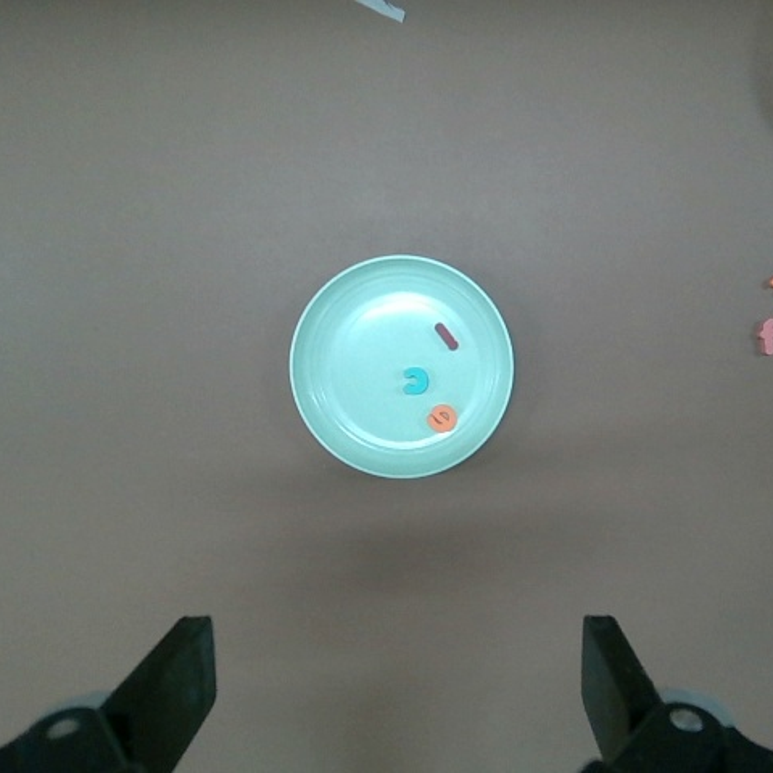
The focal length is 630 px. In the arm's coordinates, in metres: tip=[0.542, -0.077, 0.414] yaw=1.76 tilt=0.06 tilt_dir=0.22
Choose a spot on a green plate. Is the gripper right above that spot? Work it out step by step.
Green plate: pixel (347, 387)
Going straight down, the gripper lands at: (428, 395)
Error right in the image: about -0.074 m
Error up in the image: about 0.009 m
Image right, in the arm's axes = (cos(yaw), sin(yaw)) = (cos(1.76), sin(1.76)) = (-0.188, 0.982)
Image up, in the arm's axes = (-sin(yaw), cos(yaw)) = (-0.982, -0.188)
Move = error right * image right + error up * image up = -0.074 * (-0.188, 0.982) + 0.009 * (-0.982, -0.188) = (0.005, -0.074) m
Goal = tip + move = (0.542, -0.077) + (0.005, -0.074) = (0.547, -0.151) m
Distance to move = sqrt(0.005^2 + (-0.074)^2) = 0.074 m
Lined up (within 0.02 m)? 0.074 >= 0.02, so no
